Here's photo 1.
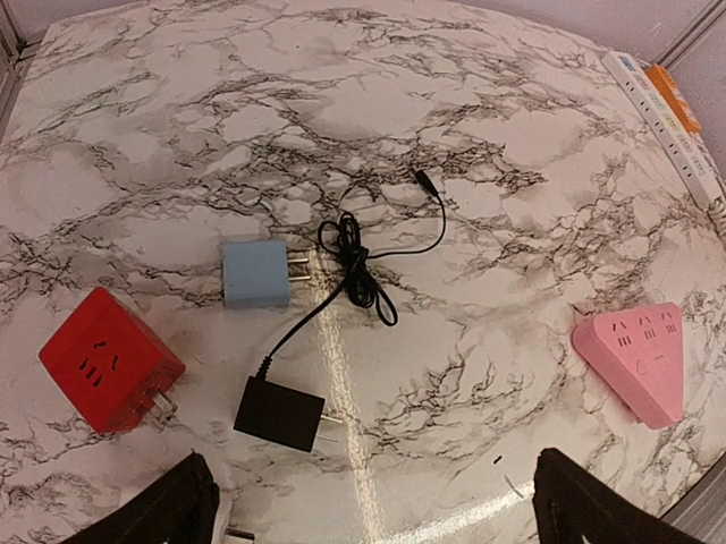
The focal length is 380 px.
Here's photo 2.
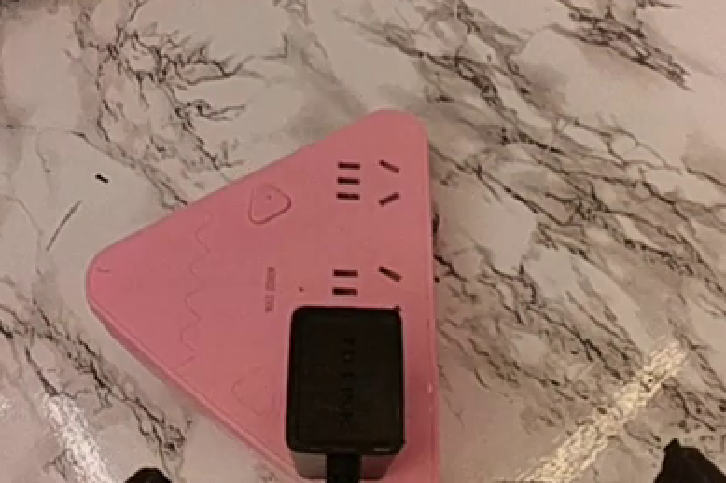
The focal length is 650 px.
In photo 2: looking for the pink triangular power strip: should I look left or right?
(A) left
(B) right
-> A
